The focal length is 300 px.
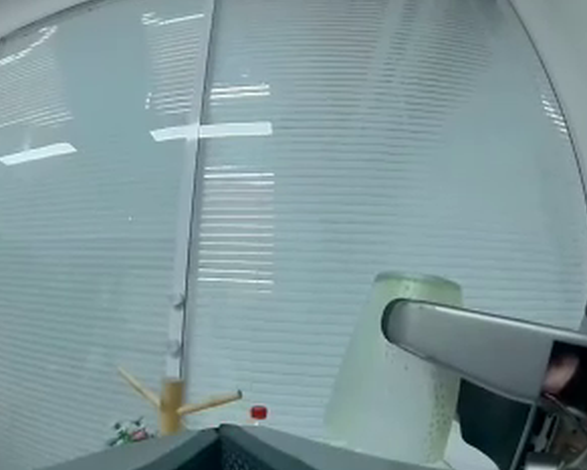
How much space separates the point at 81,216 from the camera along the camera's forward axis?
697 millimetres

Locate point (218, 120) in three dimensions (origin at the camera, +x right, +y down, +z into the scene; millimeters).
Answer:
(-187, -309, 773)

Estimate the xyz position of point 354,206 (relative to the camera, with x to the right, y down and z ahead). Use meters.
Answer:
(0.139, -0.065, 0.713)

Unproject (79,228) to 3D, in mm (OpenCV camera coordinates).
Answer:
(-566, -30, 688)

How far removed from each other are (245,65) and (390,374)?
892mm

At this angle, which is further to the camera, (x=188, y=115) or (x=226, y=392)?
(x=188, y=115)

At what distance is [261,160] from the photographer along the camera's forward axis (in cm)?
74.3

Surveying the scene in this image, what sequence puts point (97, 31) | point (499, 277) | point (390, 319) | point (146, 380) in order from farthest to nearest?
point (97, 31) > point (499, 277) > point (146, 380) > point (390, 319)

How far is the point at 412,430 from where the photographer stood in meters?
0.144

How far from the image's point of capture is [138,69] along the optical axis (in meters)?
0.819

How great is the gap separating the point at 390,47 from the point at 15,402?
1507mm

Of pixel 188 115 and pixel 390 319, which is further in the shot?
pixel 188 115

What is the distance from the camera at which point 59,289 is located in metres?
0.645

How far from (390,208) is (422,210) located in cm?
7.8

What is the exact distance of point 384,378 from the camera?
5.96 inches

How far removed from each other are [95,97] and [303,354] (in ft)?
3.149

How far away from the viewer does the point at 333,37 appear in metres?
0.849

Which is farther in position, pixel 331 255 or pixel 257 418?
pixel 331 255

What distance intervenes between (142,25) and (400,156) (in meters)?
0.936

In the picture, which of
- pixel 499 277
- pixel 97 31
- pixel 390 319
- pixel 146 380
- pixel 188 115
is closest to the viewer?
pixel 390 319

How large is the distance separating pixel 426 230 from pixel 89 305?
836mm

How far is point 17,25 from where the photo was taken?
91.6cm

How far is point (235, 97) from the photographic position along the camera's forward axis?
2.598ft
